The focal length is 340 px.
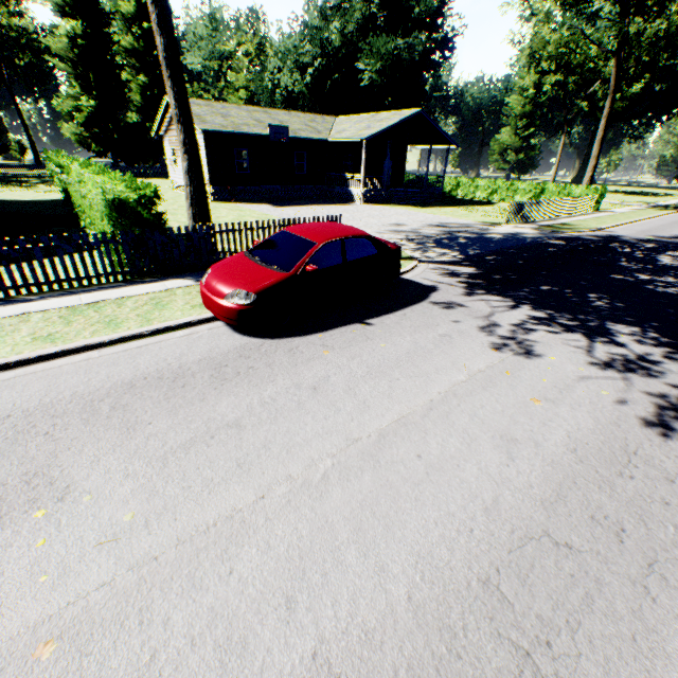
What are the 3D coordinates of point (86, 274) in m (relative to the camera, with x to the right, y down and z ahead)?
(-6.22, -1.58, 8.35)

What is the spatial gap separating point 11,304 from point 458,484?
924 cm

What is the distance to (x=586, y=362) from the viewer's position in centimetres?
603

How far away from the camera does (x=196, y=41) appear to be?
7169 cm

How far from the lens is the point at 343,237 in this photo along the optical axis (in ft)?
24.2

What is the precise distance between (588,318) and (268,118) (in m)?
28.2

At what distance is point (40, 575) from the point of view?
8.93 feet

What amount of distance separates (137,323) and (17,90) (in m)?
106

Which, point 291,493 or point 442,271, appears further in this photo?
point 442,271

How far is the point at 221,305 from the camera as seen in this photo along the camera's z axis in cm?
627

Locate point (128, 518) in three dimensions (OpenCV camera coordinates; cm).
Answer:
(-197, 168, 317)

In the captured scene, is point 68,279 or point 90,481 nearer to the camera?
point 90,481

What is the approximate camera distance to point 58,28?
3950cm

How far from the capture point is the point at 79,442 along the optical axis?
3984 millimetres

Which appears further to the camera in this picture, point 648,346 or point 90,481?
point 648,346

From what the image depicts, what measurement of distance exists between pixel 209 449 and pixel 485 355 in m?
4.81

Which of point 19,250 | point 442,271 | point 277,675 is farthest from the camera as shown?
point 442,271

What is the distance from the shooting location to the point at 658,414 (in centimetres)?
481

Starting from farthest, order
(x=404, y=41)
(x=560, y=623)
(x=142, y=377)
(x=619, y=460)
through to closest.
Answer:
(x=404, y=41) > (x=142, y=377) > (x=619, y=460) > (x=560, y=623)

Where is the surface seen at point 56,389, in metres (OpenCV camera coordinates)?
(-4.05, 0.72, 4.87)

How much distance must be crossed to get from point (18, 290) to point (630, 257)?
1979 centimetres

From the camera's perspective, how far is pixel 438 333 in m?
6.88

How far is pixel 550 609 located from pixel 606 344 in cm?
578
